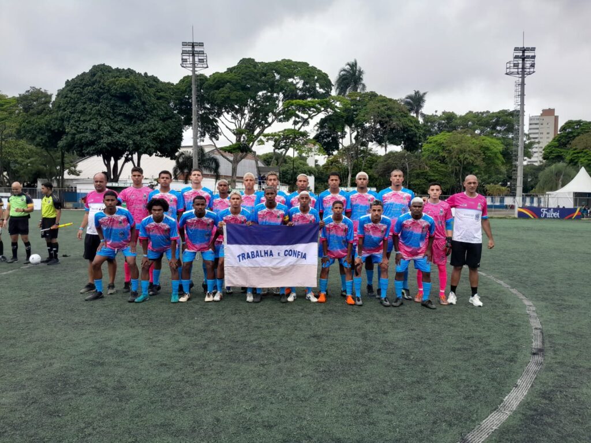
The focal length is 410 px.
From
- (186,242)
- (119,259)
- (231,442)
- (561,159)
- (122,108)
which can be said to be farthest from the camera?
(561,159)

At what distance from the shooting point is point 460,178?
4528 centimetres

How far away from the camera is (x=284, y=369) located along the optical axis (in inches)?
153

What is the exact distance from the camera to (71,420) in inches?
118

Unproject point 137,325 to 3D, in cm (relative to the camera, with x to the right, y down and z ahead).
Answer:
(-200, 131, 511)

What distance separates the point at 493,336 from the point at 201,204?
14.1 ft

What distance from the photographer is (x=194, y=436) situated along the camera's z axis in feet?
9.23

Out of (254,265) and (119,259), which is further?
(119,259)

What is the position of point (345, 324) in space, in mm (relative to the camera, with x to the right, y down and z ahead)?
(643, 1327, 5227)

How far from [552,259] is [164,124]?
102 ft

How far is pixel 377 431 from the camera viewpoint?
9.55 feet

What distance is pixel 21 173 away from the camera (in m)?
44.5

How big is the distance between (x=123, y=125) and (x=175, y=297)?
3023cm

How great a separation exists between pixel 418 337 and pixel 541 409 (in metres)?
1.64

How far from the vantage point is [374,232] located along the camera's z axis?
619 cm

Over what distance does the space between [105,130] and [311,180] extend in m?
22.8

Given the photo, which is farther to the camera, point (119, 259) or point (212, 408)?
point (119, 259)

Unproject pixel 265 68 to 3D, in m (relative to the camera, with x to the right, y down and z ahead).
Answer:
(-2.65, -13.41, 35.50)

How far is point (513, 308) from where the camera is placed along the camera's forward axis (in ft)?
20.0

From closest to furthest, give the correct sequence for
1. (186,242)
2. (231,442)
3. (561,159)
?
(231,442), (186,242), (561,159)

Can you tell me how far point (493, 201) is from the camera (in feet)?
156

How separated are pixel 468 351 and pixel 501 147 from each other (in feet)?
153

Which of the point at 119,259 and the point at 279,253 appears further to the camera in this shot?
the point at 119,259
